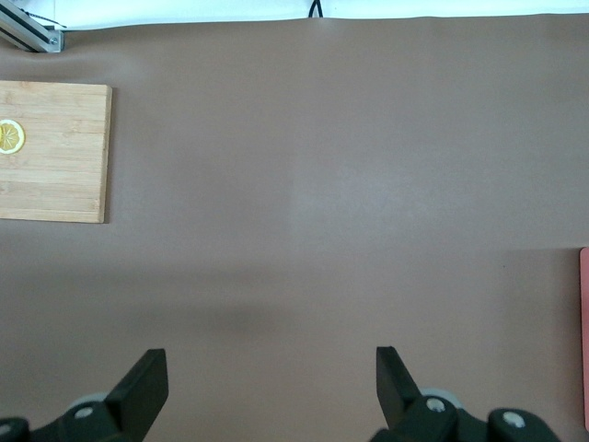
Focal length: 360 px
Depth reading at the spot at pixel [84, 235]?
24.2 in
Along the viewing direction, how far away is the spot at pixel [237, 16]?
24.2 in
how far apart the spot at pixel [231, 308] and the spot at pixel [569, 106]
26.0 in
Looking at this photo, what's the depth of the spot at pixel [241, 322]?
23.8 in
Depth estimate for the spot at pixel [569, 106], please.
23.1 in
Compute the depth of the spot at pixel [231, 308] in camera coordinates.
23.8 in
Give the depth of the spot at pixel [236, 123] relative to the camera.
24.1 in
